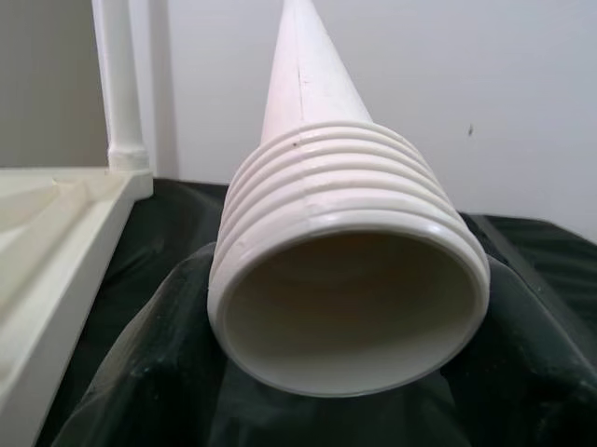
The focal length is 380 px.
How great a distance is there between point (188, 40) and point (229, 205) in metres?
0.515

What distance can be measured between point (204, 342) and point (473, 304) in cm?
4.5

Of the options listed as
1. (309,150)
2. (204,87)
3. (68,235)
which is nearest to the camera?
(309,150)

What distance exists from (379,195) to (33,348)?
0.684ft

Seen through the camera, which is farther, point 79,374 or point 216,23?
point 216,23

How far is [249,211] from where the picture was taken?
0.062 meters

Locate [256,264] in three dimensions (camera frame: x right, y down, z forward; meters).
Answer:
(-0.006, 0.007, 0.056)

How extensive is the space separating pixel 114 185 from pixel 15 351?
327mm

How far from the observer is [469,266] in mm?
58

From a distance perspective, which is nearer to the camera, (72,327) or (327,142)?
(327,142)

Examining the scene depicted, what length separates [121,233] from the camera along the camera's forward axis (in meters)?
0.390

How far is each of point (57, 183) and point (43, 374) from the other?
356mm

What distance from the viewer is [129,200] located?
1.539 feet

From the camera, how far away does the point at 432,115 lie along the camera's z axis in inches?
19.58

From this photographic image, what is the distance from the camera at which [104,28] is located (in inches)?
17.49

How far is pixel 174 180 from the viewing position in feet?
1.926

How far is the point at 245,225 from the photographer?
0.201 feet

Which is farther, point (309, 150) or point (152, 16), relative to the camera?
point (152, 16)

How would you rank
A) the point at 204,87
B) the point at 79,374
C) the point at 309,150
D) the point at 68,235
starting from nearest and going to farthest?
the point at 309,150 < the point at 79,374 < the point at 68,235 < the point at 204,87

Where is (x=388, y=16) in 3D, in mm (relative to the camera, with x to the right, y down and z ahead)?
(112, -250, 469)

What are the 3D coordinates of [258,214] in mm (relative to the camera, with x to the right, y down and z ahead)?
(-6, 0, 60)

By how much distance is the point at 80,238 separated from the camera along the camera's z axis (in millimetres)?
371
